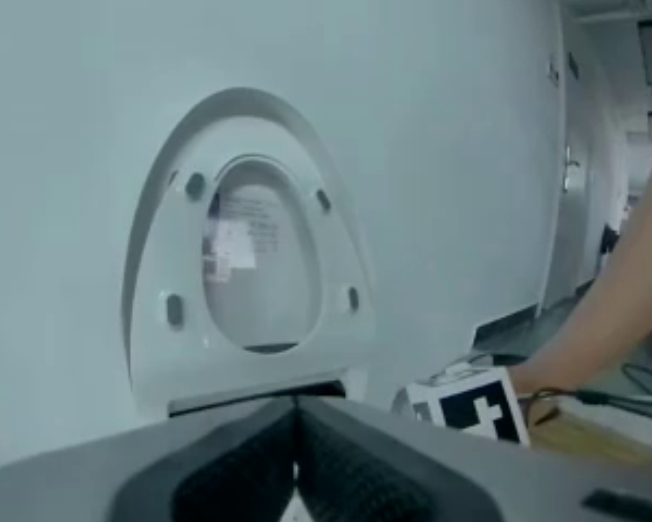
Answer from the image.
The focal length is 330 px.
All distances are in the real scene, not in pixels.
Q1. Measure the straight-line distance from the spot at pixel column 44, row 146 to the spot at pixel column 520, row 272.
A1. 172.6 centimeters.

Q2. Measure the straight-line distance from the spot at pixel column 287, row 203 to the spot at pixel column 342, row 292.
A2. 17.7 centimeters.

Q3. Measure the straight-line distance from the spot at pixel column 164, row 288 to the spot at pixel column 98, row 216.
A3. 20.9 centimeters.

